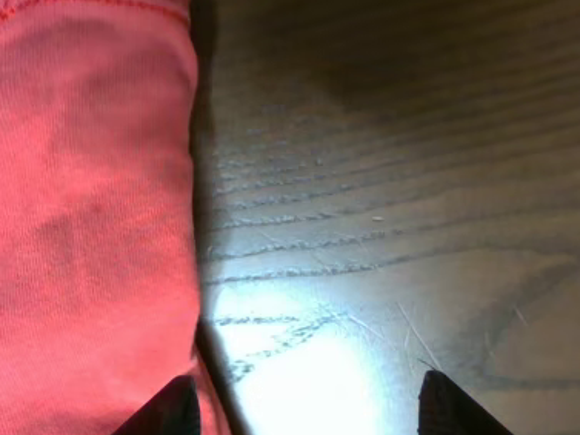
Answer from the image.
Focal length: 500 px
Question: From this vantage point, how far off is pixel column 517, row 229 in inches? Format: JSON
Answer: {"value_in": 6.4}

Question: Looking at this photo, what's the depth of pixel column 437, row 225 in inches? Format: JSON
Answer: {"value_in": 6.4}

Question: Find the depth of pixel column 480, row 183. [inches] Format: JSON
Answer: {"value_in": 6.2}

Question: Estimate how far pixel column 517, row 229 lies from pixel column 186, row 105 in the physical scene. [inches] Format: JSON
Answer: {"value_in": 4.4}

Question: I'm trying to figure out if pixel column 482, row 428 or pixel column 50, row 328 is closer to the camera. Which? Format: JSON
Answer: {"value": "pixel column 482, row 428"}

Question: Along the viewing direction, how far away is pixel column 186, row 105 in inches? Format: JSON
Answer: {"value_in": 5.8}

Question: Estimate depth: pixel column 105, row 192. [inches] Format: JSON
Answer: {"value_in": 5.8}

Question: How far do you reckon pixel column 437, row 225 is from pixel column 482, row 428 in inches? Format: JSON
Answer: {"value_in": 3.9}

